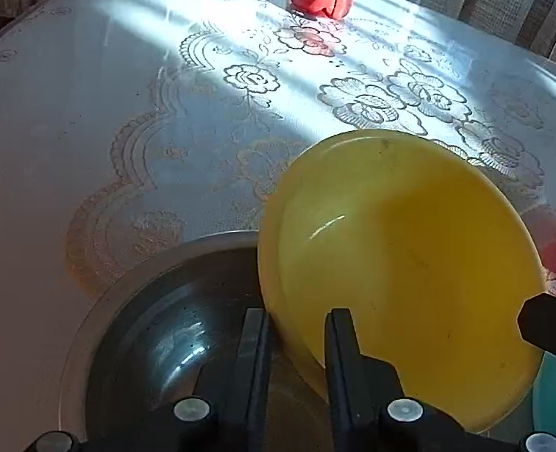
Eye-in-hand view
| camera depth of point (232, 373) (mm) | 95 |
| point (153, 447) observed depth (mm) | 69 |
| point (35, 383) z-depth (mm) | 190 |
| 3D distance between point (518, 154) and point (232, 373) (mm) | 480 |
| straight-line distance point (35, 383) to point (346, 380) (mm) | 174 |
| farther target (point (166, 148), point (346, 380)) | point (166, 148) |
